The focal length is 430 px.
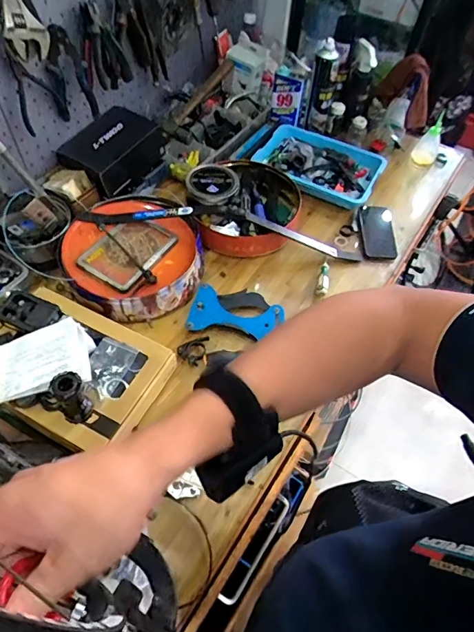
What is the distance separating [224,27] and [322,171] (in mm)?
472

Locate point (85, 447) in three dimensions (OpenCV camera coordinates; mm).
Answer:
(-243, 212, 692)

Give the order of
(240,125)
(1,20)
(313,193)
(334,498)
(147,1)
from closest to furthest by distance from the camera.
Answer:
(334,498), (1,20), (147,1), (313,193), (240,125)

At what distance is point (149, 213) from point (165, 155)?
0.897 ft

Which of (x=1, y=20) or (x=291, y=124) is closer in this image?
(x=1, y=20)

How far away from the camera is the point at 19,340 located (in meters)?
0.730

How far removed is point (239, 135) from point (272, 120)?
12.6cm

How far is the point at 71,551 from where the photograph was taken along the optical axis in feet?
0.771

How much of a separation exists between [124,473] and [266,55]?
134.6cm

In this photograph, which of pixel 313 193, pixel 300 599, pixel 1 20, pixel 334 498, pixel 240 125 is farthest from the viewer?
pixel 240 125

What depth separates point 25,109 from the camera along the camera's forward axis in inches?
33.98

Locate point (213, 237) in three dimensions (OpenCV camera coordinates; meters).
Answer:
(-0.054, -0.179, 0.982)

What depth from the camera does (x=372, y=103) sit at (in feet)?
4.394

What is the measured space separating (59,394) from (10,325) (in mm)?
224

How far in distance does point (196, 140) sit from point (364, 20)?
0.608 meters

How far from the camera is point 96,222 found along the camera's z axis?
916 millimetres

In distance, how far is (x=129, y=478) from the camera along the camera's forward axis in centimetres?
25.1

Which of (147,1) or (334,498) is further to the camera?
(147,1)

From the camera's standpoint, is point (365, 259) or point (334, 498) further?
point (365, 259)

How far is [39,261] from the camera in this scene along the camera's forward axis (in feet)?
3.048

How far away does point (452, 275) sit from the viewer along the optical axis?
216.7cm

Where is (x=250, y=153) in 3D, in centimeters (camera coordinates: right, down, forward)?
(3.8, -46.3, 122.7)

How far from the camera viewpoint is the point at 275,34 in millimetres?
1315
